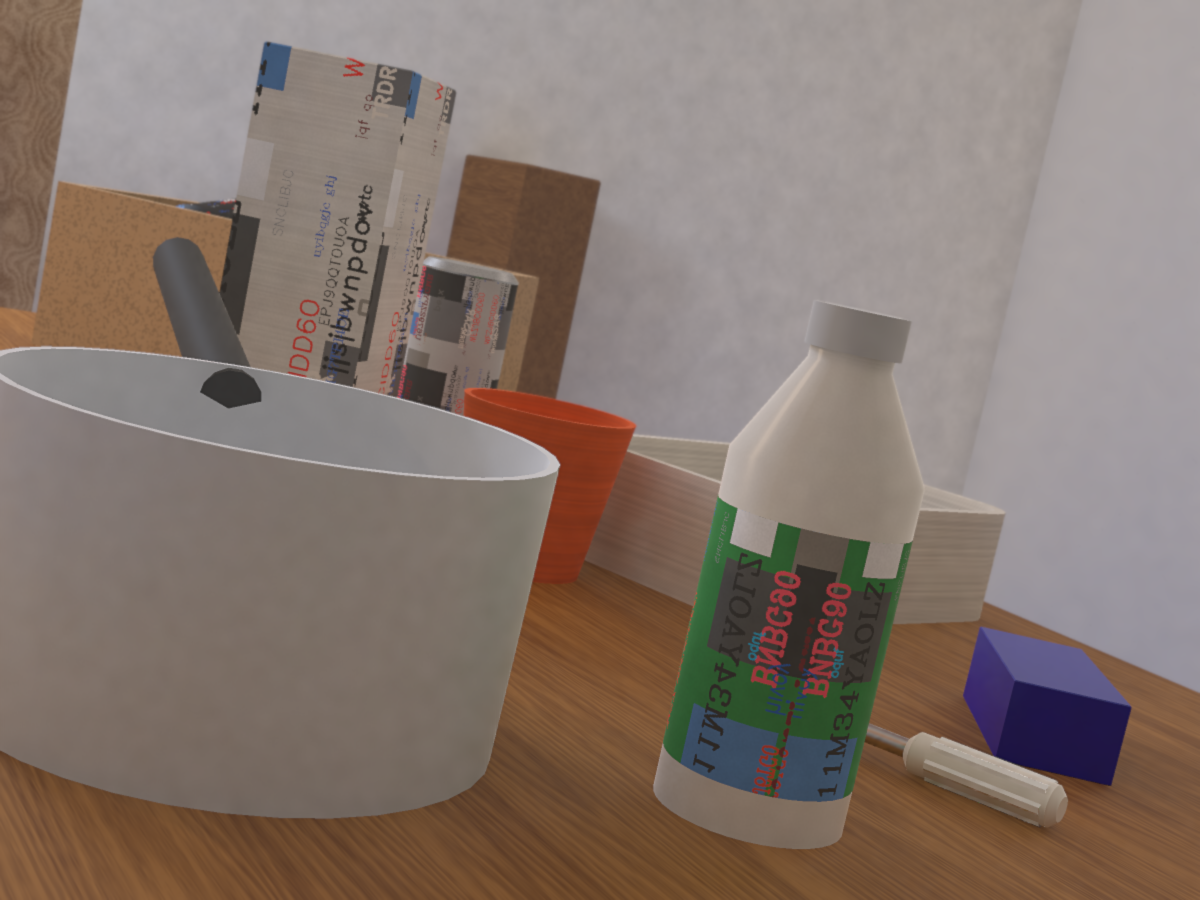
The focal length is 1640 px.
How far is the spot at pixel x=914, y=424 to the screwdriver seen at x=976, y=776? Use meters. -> 3.454 metres
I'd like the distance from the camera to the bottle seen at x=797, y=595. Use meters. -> 0.475 metres
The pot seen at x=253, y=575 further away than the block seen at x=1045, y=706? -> no
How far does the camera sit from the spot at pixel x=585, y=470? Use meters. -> 0.757 metres
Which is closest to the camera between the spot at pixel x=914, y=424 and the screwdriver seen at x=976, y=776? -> the screwdriver seen at x=976, y=776
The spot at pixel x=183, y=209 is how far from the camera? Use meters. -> 1.144 metres
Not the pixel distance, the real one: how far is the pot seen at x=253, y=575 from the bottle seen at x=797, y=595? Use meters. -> 0.157 metres
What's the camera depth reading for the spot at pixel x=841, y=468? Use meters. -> 0.472 metres
